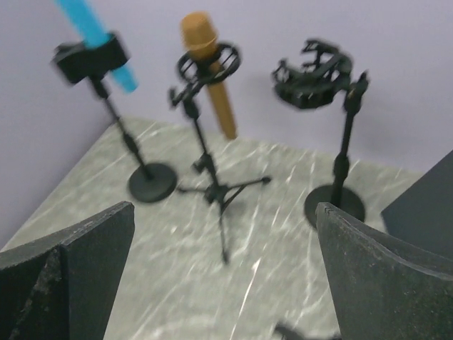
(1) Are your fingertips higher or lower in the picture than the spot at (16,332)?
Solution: Higher.
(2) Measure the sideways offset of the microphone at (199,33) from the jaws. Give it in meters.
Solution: Left by 0.043 m.
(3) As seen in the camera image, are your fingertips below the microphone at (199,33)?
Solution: Yes.
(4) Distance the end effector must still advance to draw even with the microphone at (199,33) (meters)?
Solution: Approx. 0.315 m.
